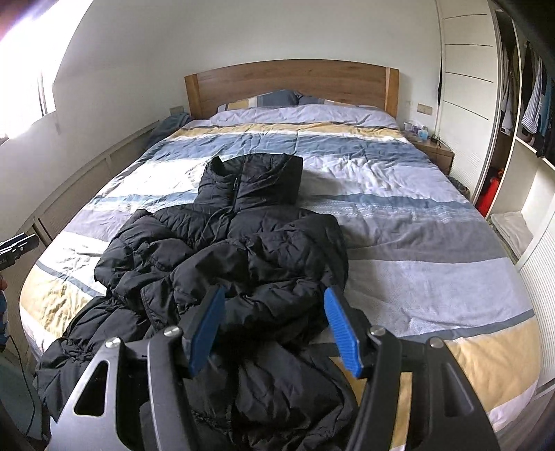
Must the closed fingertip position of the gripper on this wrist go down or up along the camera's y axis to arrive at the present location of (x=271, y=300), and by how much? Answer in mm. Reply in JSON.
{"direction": "down", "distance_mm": 54}

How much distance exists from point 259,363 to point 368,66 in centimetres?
196.9

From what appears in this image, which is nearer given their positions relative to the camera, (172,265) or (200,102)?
(172,265)

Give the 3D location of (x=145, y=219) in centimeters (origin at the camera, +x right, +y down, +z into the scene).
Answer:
(-30.1, -3.5, 43.4)

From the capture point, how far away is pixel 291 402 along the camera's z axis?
197mm

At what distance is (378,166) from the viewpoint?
0.761 meters

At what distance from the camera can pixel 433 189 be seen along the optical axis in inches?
23.79

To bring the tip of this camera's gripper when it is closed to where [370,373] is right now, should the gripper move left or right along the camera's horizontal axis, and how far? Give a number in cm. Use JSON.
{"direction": "right", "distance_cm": 3.2}

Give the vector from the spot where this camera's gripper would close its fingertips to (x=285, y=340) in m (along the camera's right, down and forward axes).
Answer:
(0.014, 0.109, 0.137)

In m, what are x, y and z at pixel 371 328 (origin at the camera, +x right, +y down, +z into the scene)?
(0.039, 0.038, 0.074)

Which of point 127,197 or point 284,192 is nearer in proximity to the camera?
point 284,192

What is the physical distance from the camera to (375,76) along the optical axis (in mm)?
1246

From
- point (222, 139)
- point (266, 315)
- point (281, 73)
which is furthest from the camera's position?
point (281, 73)

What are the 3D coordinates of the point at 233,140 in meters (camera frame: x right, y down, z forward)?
(-0.222, -0.511, 1.079)

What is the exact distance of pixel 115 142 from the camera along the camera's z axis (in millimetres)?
1302

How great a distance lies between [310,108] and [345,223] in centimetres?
117.8

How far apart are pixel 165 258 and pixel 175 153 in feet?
2.985

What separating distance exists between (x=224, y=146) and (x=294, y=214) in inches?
29.29

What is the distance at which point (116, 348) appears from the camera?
55 mm

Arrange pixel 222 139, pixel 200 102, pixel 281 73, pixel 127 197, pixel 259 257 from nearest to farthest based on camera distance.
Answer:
pixel 259 257
pixel 127 197
pixel 222 139
pixel 281 73
pixel 200 102

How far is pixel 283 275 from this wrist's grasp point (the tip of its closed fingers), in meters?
0.190

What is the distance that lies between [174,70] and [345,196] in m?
2.009

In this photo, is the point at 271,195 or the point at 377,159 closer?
the point at 271,195

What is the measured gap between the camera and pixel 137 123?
1.507 meters

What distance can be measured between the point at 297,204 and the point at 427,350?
1.761 feet

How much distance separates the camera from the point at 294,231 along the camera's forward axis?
1.147 feet

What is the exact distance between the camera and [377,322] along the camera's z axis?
312 millimetres
